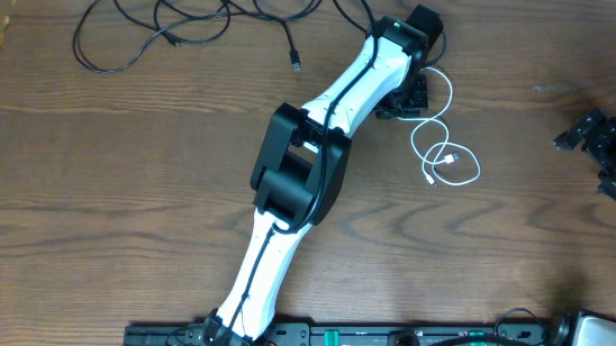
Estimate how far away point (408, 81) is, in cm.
76.9
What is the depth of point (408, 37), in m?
0.677
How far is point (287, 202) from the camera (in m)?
0.582
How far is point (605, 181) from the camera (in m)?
0.705
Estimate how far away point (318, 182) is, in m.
0.557
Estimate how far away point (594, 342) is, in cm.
62.8
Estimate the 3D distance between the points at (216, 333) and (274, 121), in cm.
31.9
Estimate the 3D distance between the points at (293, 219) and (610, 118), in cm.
44.7
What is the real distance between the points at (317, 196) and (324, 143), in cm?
6.2
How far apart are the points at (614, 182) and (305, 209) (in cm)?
42.3
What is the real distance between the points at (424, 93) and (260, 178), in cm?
36.2
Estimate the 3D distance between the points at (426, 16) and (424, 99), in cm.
14.6
